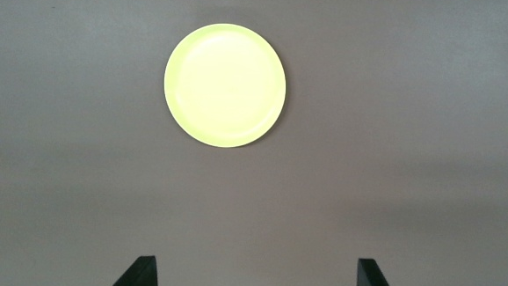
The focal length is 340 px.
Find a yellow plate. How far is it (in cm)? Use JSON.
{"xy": [225, 84], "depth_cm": 52.6}
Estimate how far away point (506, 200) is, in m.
0.553
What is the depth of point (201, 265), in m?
0.588
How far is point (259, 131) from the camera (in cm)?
53.2
